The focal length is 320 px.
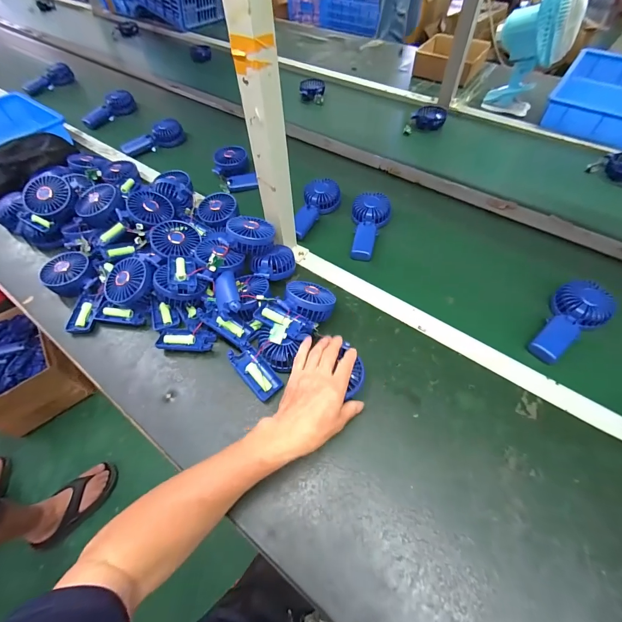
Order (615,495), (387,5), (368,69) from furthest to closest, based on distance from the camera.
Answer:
(387,5), (368,69), (615,495)

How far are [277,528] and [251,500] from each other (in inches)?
1.85

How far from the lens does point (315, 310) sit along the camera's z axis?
1.700 ft

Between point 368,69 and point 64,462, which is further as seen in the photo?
point 368,69

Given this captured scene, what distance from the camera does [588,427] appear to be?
0.454 meters

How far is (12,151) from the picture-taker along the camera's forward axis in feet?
2.595

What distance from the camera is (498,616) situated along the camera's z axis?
13.60 inches

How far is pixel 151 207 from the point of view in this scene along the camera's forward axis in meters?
0.655

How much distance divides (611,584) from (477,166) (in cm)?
101.2

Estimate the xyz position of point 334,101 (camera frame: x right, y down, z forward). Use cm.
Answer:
(7.9, -69.2, 104.6)

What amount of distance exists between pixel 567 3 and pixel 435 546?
118.6cm

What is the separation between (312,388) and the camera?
0.406 meters

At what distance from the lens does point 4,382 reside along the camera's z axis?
102.1 centimetres

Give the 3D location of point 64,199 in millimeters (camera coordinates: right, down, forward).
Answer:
(-491, -221, 630)

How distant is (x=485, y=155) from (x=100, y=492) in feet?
5.340

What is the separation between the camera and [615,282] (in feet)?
2.203

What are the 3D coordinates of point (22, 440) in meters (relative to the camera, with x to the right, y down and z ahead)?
(-1.020, 0.456, 1.118)

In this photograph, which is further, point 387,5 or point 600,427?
point 387,5

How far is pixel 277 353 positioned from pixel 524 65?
1.116 meters

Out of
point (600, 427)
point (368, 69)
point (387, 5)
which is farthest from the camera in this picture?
point (387, 5)

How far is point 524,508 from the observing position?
39.9 cm

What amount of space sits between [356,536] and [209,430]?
0.239m

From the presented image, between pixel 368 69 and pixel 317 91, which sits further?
pixel 368 69
